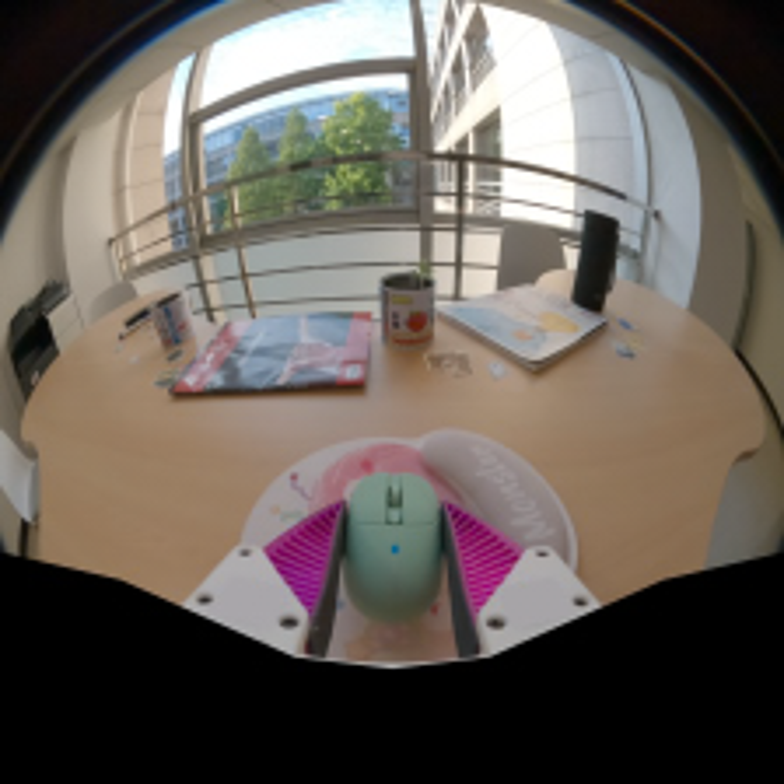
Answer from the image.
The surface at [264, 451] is 0.0cm above the table.
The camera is 21.2cm above the table.
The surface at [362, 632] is 0.0cm above the table.
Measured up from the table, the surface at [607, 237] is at 16.8cm.
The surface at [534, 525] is 2.2cm above the table.
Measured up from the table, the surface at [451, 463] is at 1.5cm.
